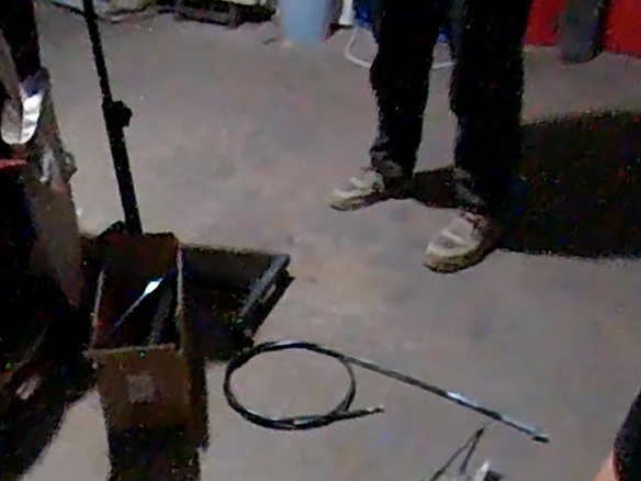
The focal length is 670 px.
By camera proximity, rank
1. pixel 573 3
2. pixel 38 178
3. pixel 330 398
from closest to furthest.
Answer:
pixel 38 178
pixel 330 398
pixel 573 3

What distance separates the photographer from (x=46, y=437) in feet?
3.933

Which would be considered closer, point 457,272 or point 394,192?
point 457,272

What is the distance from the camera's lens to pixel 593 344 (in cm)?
141.5

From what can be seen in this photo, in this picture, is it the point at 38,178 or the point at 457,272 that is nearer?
the point at 38,178

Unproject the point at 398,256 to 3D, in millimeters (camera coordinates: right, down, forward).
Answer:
(208, 42, 1765)

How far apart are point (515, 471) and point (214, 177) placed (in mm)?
1356

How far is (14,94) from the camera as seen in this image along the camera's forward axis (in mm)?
1117

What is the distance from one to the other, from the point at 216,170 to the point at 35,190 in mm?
1088

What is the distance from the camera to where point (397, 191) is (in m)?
1.966

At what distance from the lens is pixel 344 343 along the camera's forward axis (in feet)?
4.707

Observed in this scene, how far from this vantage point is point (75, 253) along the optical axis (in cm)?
122.0

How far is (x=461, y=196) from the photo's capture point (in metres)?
1.933

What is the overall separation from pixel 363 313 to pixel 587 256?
2.042 ft

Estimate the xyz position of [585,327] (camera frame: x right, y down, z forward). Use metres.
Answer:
(0.583, 0.192, 1.465)

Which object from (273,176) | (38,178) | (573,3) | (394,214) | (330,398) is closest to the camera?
(38,178)

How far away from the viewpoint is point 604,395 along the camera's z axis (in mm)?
1291

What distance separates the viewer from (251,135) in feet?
7.898

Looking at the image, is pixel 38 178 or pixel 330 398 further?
pixel 330 398

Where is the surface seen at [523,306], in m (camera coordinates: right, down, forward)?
(0.469, 0.154, 1.542)

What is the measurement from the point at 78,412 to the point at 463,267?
38.44 inches

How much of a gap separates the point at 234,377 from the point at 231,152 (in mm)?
1144

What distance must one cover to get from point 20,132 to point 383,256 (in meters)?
0.955
